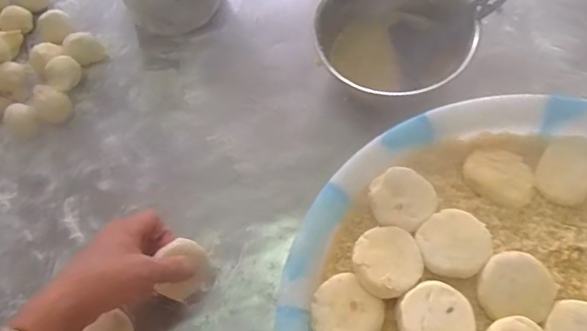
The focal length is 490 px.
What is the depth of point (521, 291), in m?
0.384
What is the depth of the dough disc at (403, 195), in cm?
41.7
